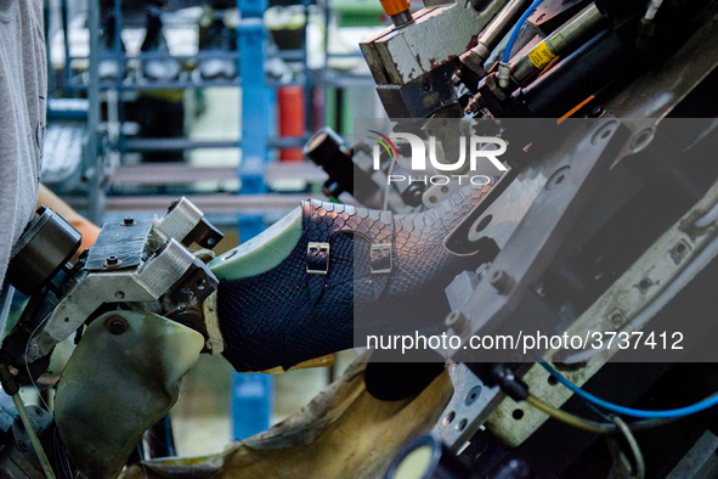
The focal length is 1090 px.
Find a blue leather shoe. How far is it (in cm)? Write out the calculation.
Location: (337, 281)
Opposite edges: (220, 320), (490, 189)
Span in the image = sqrt((490 - 220)^2 + (320 - 189)^2) = 300 px
Physical span ≈ 26.0 cm
Distance = focal length * physical span / span in the image = 1090 * 26.0 / 300 = 94.5 cm
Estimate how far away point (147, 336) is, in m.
0.916
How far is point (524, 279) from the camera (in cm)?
79.3
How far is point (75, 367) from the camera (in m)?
0.918
